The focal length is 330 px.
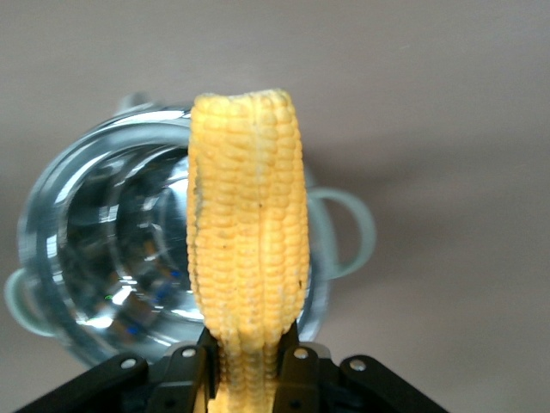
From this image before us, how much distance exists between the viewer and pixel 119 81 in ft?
1.152

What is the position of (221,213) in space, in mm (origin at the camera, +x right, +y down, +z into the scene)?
(-19, 2, 113)

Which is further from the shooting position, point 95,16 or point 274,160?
point 95,16

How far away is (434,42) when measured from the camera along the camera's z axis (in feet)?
1.051

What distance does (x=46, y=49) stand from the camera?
0.347 metres

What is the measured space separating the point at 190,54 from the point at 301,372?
1.077ft

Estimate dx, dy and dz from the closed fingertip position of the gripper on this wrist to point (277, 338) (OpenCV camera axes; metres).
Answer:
(0.011, -0.010, -0.038)

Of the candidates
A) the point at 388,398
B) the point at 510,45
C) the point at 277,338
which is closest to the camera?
the point at 388,398

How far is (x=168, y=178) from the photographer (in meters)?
0.327

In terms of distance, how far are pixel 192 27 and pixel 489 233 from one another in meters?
0.384

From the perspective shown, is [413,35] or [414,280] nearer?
[413,35]

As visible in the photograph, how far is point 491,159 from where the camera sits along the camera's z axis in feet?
1.131

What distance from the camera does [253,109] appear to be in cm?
11.2

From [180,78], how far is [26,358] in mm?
438

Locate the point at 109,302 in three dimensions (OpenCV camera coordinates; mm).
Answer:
(-156, 88, 307)

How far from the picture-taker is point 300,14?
0.322m

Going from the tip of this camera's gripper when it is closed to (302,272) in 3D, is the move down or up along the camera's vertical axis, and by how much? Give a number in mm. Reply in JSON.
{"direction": "up", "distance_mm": 35}

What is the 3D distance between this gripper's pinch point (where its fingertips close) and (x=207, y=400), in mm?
48

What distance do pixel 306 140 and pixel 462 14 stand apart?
18.8 cm

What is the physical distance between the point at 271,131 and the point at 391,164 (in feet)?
0.893

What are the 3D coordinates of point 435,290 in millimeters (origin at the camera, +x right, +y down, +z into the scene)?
(185, 97, 387)

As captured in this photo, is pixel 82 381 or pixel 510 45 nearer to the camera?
pixel 82 381

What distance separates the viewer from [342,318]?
0.405 metres

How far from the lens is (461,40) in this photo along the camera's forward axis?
0.318m

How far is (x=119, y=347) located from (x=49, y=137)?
0.823 ft

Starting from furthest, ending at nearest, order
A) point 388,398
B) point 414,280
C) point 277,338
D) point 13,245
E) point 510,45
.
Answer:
point 13,245 > point 414,280 > point 510,45 > point 277,338 > point 388,398

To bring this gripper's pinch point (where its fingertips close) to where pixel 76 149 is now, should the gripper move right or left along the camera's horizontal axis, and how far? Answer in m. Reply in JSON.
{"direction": "left", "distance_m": 0.132}
